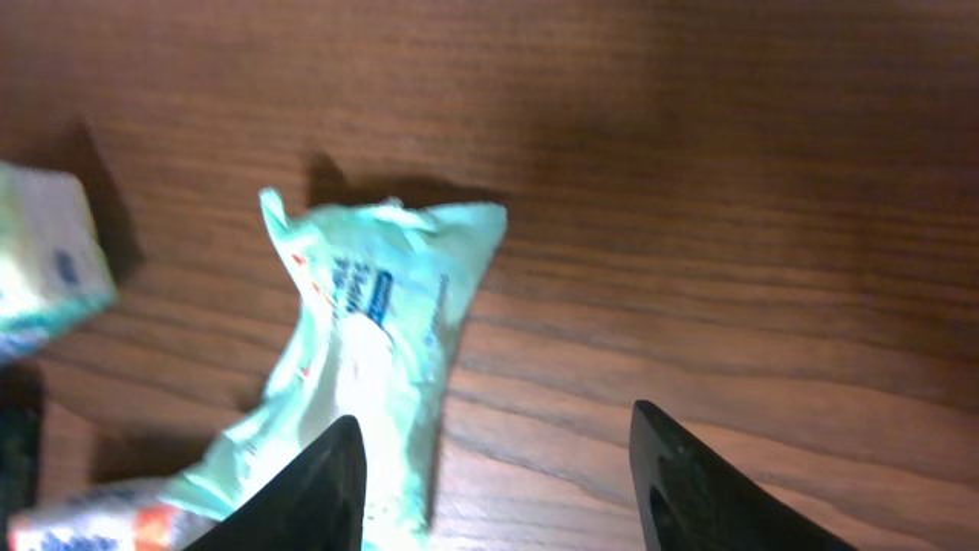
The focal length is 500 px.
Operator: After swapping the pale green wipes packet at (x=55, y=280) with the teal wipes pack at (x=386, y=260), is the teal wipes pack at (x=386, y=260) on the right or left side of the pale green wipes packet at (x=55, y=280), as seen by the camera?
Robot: left
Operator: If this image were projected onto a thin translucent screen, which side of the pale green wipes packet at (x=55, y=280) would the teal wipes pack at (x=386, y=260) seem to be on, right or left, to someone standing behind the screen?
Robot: left
